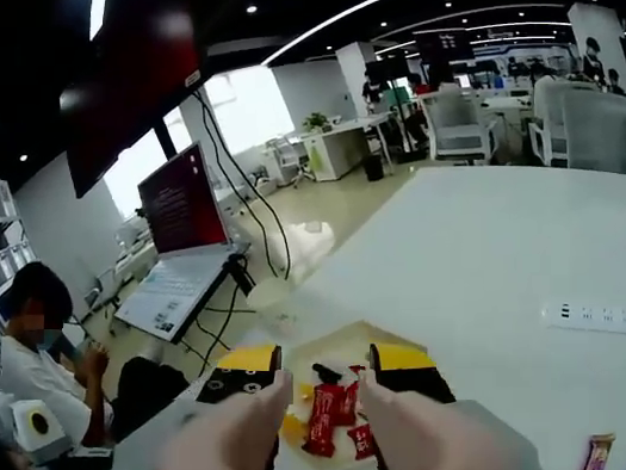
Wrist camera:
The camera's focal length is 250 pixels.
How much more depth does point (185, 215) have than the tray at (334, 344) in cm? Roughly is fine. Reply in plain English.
21 centimeters behind.
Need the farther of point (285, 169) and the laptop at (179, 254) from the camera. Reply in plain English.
Point (285, 169), by depth.
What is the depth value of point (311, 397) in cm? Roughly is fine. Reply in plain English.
It's about 27 centimeters away.
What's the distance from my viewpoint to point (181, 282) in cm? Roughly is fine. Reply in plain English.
The depth is 50 centimeters.
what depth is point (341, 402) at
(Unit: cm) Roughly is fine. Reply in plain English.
About 25 centimeters.
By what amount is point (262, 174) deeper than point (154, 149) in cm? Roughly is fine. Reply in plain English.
That's about 138 centimeters.
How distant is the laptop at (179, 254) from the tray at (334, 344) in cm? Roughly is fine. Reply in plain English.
Around 49 centimeters.
